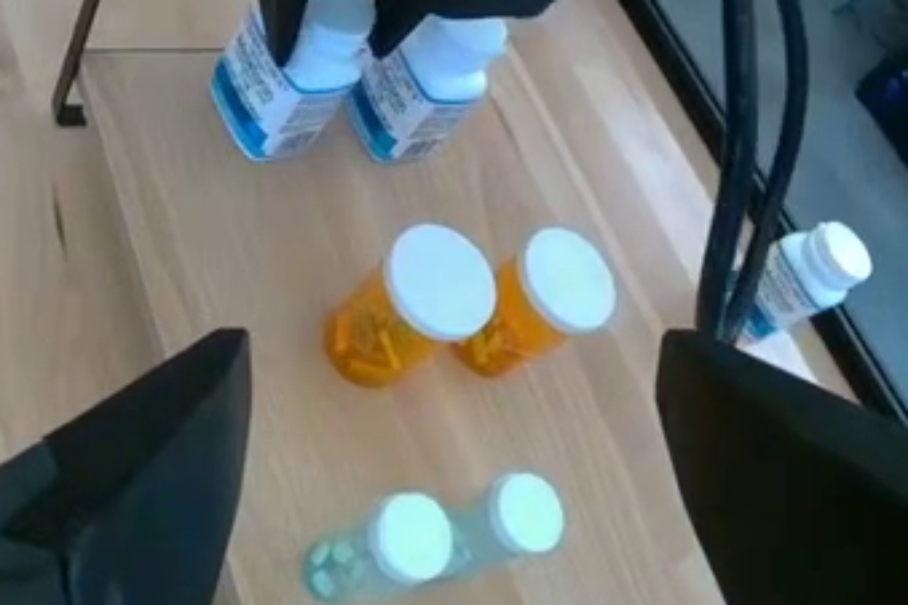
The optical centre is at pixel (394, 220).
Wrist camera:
**Output the position of the white-capped bottle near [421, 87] relative to the camera: x, y, z in millimeters, axes x right, y down, z forward.**
[15, -56, 386]

